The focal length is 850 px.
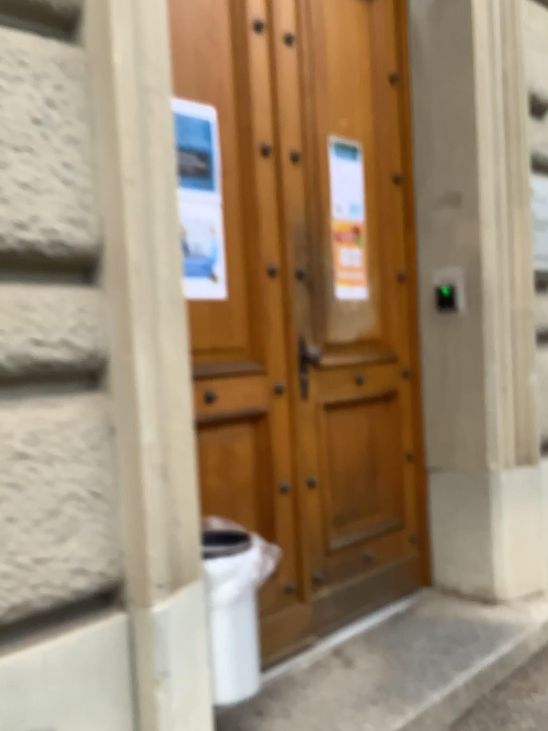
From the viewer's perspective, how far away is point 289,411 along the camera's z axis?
3004mm

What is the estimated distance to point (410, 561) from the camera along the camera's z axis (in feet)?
11.7

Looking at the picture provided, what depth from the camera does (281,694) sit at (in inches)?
104

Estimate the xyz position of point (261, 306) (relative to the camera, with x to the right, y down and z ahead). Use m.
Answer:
(-0.04, -0.20, 2.90)

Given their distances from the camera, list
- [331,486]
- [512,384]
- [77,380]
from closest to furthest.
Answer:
1. [77,380]
2. [331,486]
3. [512,384]

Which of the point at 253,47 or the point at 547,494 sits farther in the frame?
the point at 547,494

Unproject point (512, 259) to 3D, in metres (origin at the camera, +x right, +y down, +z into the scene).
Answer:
(0.98, -0.44, 3.52)

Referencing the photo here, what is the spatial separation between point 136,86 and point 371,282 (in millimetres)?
1708

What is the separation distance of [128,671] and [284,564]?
116 centimetres

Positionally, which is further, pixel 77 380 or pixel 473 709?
pixel 473 709

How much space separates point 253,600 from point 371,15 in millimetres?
2383

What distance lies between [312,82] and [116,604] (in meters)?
2.11

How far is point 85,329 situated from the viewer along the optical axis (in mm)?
1862

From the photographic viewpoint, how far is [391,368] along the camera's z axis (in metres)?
3.56

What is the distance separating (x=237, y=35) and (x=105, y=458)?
1.64m

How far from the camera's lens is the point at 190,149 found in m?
2.68

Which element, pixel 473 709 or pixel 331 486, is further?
pixel 331 486

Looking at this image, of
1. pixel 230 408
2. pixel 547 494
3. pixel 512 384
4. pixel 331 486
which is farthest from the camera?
pixel 547 494

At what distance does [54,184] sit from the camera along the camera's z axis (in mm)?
1807

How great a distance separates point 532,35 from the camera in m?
3.94

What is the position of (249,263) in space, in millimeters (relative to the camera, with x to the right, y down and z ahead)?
(-81, -345, 2865)

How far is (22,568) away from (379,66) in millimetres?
2652

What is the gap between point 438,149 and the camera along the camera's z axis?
3.52 m
